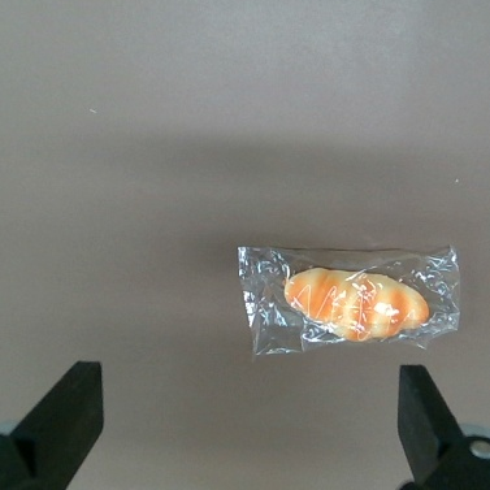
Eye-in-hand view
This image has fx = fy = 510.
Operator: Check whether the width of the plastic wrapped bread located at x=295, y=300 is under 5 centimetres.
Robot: Nope.
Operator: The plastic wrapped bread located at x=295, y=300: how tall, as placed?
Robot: 3.6 centimetres.
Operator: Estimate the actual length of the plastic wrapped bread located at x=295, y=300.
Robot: 20.3 centimetres.
